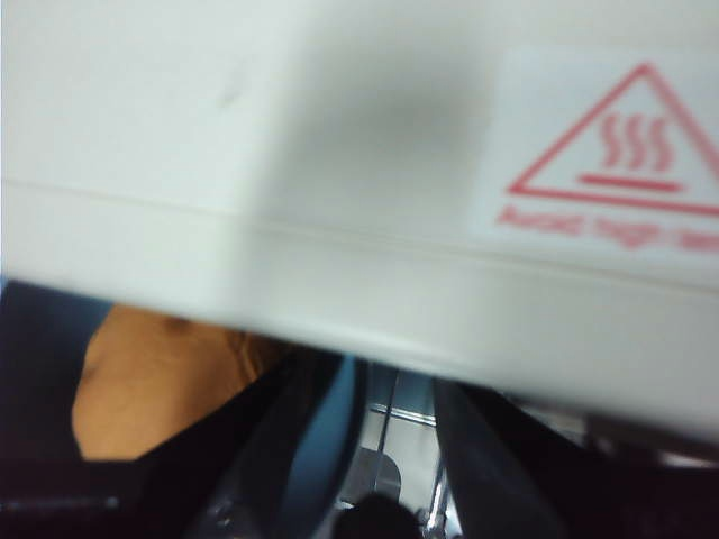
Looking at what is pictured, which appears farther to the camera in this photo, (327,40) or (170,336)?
(170,336)

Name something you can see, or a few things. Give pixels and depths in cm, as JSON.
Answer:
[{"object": "red heat-warning label", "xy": [612, 152], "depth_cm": 5.5}]

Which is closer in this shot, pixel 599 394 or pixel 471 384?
pixel 599 394

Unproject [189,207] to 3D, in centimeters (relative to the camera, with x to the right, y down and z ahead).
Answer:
(-2.3, -0.8, 6.4)

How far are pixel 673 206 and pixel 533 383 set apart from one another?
2.4 cm

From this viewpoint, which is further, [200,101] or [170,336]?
[170,336]

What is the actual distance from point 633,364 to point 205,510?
0.06 metres

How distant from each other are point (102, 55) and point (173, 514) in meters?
0.06

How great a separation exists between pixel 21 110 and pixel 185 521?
0.200ft

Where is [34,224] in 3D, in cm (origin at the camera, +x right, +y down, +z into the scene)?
(-4.5, -0.6, 6.9)

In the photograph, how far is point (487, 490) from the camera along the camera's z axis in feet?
0.30

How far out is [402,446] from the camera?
9.78 inches

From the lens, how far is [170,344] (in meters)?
0.14

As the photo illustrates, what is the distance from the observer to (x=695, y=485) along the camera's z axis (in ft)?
0.18

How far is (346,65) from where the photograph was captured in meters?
0.06

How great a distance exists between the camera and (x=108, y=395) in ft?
0.45

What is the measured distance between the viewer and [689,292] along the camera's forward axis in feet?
0.17

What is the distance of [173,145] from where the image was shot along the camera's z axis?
2.60 inches
